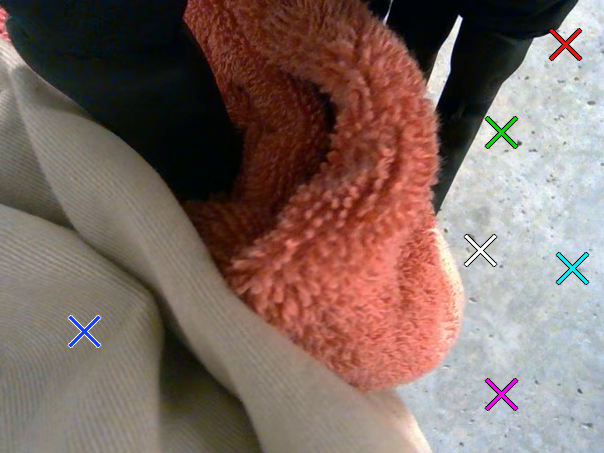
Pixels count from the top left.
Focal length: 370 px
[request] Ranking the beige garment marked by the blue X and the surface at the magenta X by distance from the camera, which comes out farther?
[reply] surface at the magenta X
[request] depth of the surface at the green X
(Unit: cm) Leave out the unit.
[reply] 49.6
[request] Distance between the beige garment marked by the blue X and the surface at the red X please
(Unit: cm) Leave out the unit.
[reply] 64.6
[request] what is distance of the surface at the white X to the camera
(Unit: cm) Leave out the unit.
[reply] 48.1
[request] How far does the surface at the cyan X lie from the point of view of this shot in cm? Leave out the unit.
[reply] 46.7
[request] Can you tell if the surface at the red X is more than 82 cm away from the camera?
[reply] no
